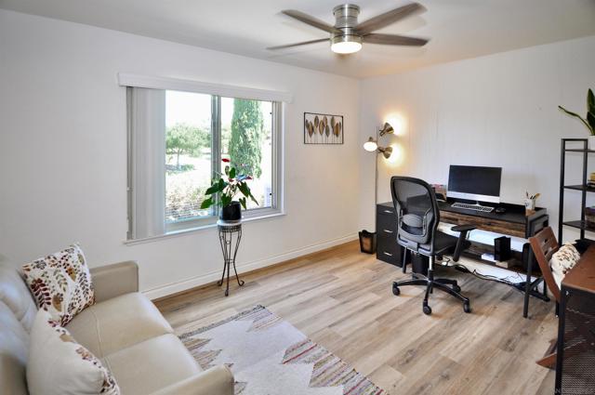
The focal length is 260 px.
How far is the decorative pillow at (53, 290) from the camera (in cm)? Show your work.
Endpoints: (38, 258), (66, 324)
Real span: about 44.6 cm
Span in pixels = sqrt((66 - 38)^2 + (324 - 258)^2) = 72 px
Depth = focal length * real span / span in pixels = 260 * 44.6 / 72 = 161.1 cm
